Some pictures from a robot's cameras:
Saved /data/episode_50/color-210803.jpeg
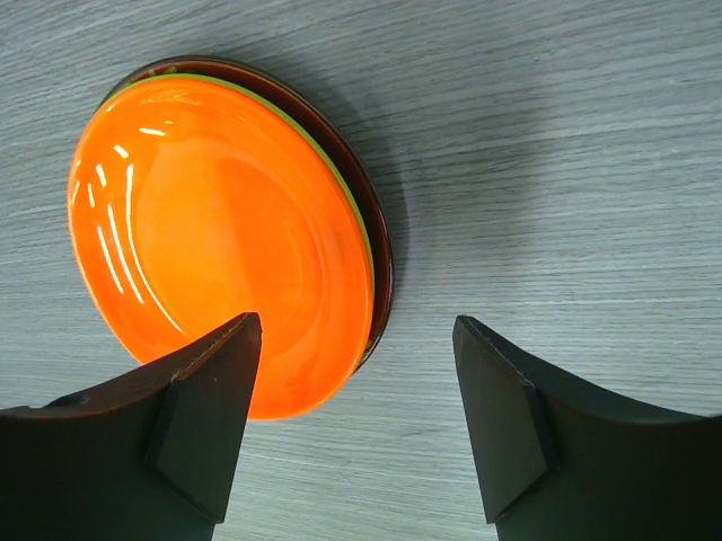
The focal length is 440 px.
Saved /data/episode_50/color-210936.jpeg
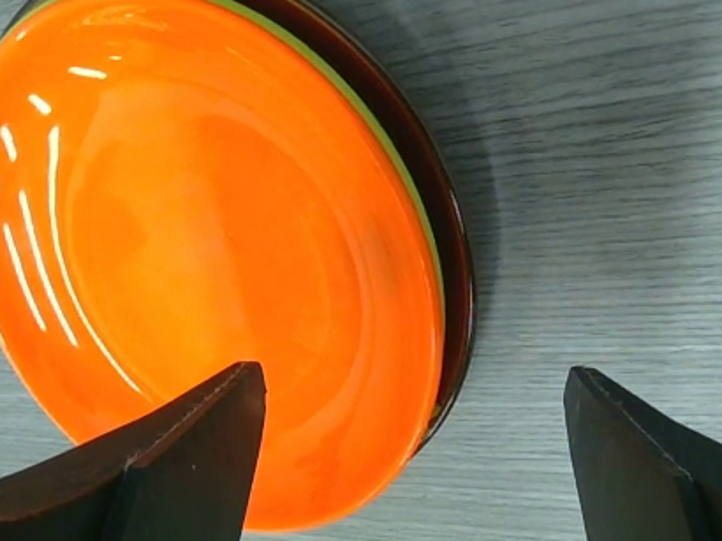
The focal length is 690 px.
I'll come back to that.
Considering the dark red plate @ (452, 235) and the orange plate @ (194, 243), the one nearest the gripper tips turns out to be the dark red plate.
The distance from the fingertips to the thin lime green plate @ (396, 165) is 0.046 m.
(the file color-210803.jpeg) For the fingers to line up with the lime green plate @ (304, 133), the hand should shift 0.017 m to the left.
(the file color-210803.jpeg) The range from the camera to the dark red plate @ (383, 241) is 0.168 m.
